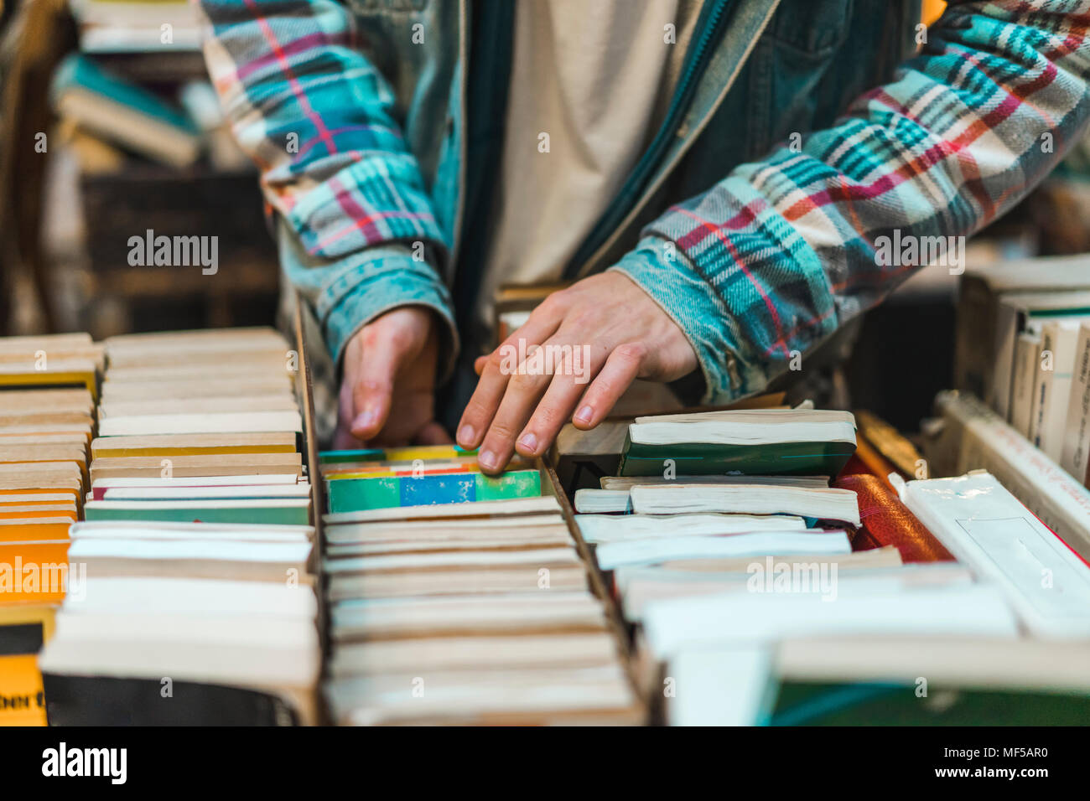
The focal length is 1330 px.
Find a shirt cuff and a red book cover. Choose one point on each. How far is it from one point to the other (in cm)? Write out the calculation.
Shirt cuff: pixel (370, 293), depth ≈ 80.7 cm
Red book cover: pixel (890, 522), depth ≈ 66.8 cm
Offset across the image ≈ 30.6 cm
Depth offset = 80.7 - 66.8 = 13.9 cm
Distance = sqrt(offset across the image^2 + depth offset^2) = sqrt(30.6^2 + 13.9^2) = 33.6 cm
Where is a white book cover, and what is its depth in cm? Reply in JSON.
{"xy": [723, 546], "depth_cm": 63.1}
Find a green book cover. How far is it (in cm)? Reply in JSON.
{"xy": [734, 457], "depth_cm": 67.8}
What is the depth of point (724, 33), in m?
0.80
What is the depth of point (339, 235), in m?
0.83
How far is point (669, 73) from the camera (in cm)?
81.9
